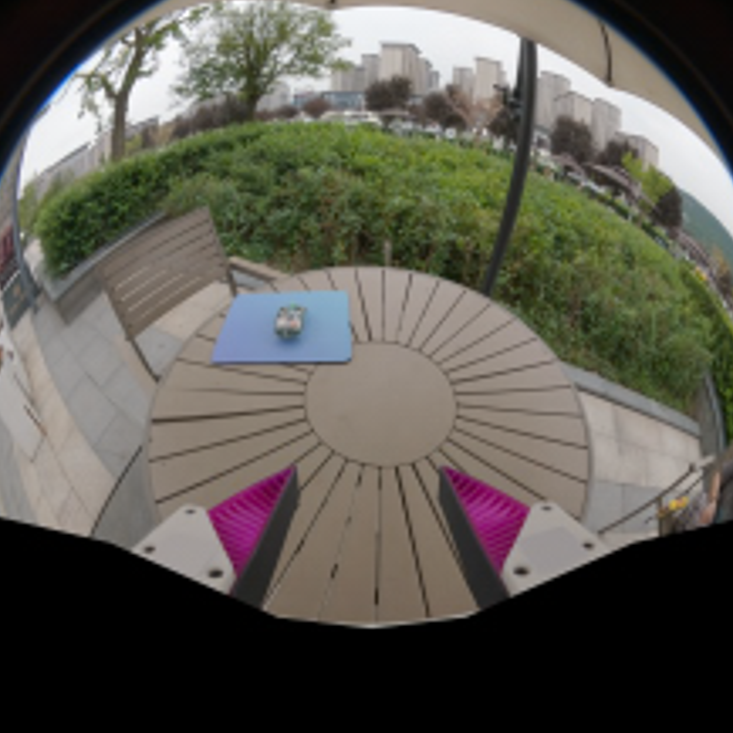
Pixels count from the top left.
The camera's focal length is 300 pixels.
the spot at pixel (417, 599) z distance from camera: 10.4in
the spot at pixel (511, 342) z distance from camera: 22.7in
the spot at pixel (224, 407) z distance from camera: 16.8in
the spot at pixel (606, 407) z distance from camera: 56.8in
the spot at pixel (221, 559) z distance from camera: 2.8in
the spot at pixel (231, 363) z distance from camera: 19.3in
the spot at pixel (447, 589) distance from lens: 10.8in
